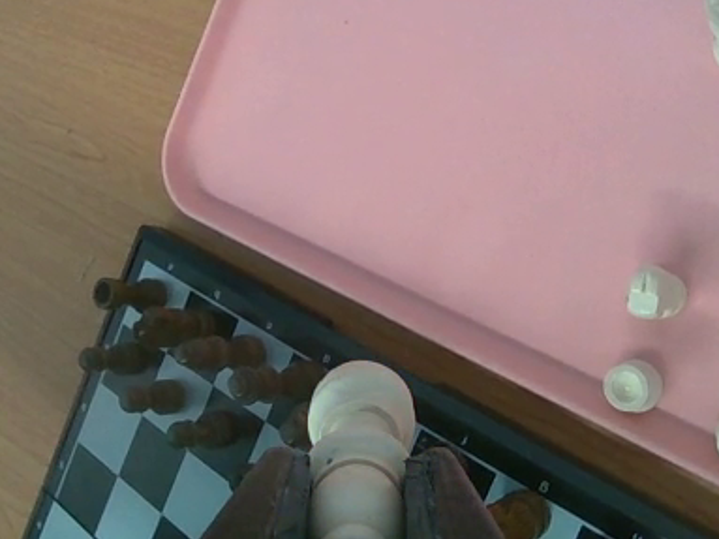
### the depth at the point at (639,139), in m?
0.256

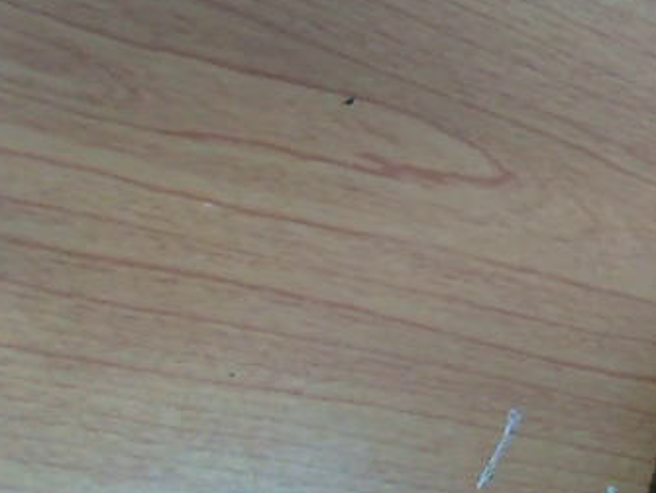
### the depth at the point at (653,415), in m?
0.170

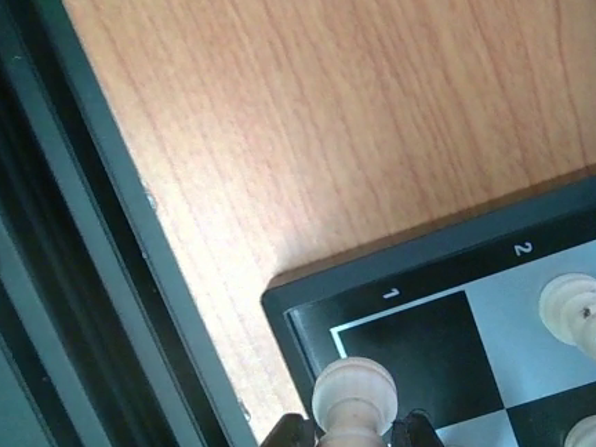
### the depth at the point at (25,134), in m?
0.175

